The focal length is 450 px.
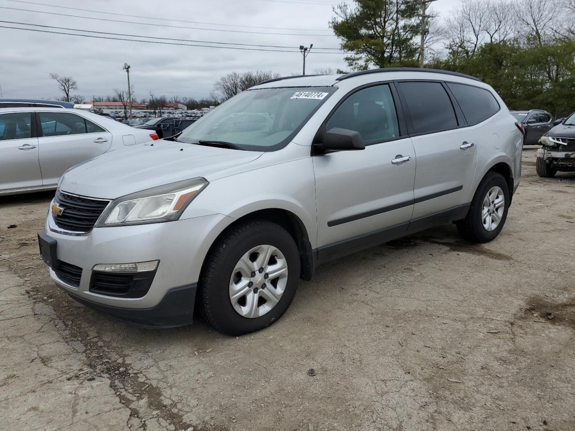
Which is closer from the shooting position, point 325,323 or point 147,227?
point 147,227

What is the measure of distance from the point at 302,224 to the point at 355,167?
2.07 ft

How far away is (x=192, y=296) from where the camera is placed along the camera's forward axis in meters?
2.67

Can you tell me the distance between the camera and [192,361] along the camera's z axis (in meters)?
2.71

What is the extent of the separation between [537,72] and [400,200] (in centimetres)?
3142

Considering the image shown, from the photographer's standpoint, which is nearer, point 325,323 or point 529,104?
point 325,323

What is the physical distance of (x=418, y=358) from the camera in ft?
8.87

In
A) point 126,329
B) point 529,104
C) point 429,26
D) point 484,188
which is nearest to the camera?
point 126,329

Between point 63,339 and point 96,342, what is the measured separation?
0.23 metres

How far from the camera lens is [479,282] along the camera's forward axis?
3.83 m

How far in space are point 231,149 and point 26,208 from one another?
4.95 m

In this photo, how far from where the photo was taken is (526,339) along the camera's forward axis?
9.59 ft

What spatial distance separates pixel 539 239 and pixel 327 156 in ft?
10.5

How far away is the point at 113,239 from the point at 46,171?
5.20 meters

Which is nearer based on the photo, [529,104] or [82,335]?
[82,335]

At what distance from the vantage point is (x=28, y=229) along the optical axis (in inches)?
219

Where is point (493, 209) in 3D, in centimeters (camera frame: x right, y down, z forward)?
(222, -7, 484)

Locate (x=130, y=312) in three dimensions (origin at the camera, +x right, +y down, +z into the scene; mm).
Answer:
(-915, 567, 2619)

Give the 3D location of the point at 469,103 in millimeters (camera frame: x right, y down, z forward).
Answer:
(1849, -1145, 4574)

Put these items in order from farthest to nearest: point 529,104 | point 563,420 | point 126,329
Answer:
point 529,104
point 126,329
point 563,420

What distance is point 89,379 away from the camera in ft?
8.24

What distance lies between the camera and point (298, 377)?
2545 millimetres

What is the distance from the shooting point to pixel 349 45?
31.8 meters
